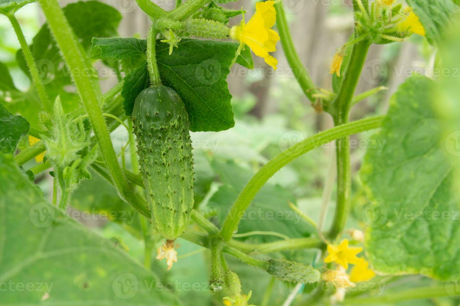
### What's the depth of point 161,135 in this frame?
0.378 m.

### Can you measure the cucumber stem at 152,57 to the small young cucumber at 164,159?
0.061 m.

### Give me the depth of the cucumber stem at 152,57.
0.369 m.

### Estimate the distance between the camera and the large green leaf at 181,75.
0.398 m.

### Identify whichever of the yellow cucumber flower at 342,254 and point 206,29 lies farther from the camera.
The yellow cucumber flower at 342,254.

